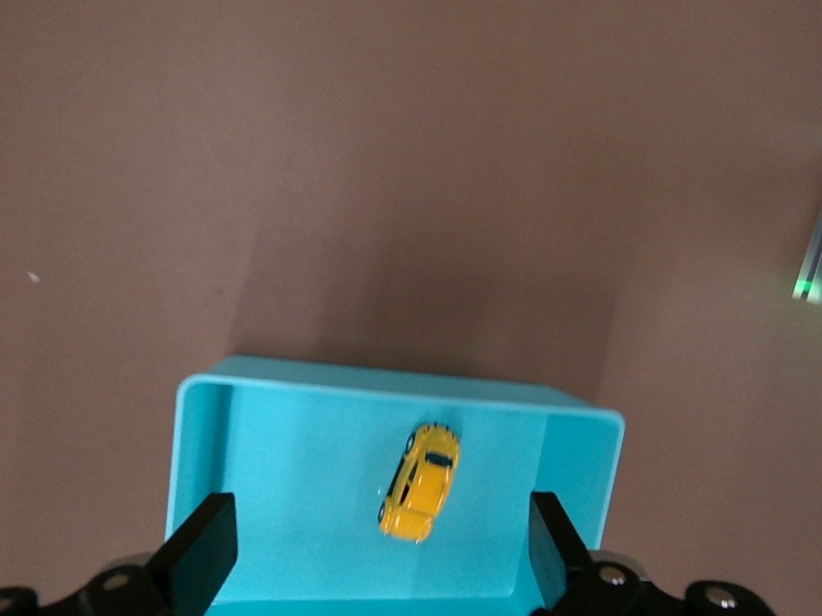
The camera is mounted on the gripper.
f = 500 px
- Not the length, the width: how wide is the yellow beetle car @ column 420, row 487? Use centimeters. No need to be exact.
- 5 cm.
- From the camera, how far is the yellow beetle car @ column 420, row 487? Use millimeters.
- 409 mm.
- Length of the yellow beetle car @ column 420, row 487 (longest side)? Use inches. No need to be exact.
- 4 in.
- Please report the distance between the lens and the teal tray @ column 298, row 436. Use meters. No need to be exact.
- 0.42 m.
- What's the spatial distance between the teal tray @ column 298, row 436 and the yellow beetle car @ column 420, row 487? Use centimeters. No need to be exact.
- 11 cm.
